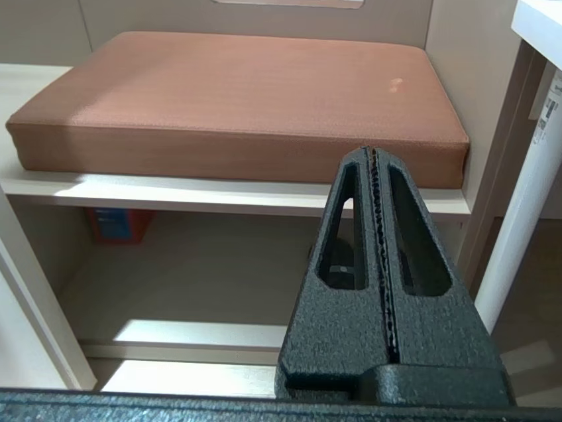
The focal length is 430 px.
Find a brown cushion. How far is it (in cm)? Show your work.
Pixel: (240, 90)
Edges: (32, 97), (458, 118)
Size in the image = √((458 - 32)² + (118 - 97)²) = 427 px
Real size ≈ 64.4 cm
Distance from the camera = focal length · real size / size in the image = 430 · 64.4 / 427 = 64.9 cm
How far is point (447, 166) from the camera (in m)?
0.63
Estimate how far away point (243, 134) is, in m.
0.60
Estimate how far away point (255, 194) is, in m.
0.62
